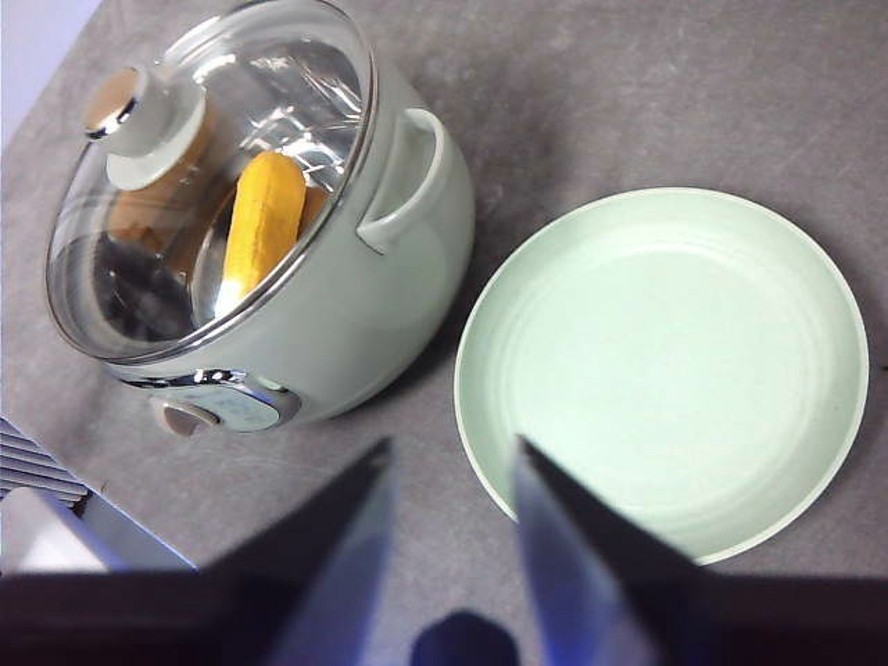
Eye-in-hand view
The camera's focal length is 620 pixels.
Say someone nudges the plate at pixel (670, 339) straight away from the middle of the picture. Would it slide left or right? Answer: right
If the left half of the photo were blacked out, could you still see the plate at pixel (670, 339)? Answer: yes
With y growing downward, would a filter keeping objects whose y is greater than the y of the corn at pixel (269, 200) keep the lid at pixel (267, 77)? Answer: no
